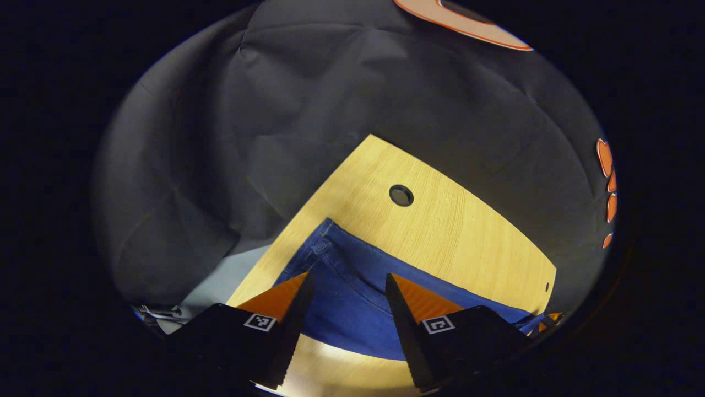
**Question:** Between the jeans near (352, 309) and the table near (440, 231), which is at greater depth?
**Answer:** The table

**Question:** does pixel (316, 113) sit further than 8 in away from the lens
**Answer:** Yes

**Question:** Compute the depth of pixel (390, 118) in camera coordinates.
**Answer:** Around 36.9 cm

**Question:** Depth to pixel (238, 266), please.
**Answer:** Around 83.7 cm

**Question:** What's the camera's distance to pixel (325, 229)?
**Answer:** Around 29.8 cm

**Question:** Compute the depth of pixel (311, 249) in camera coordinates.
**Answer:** Around 27.4 cm

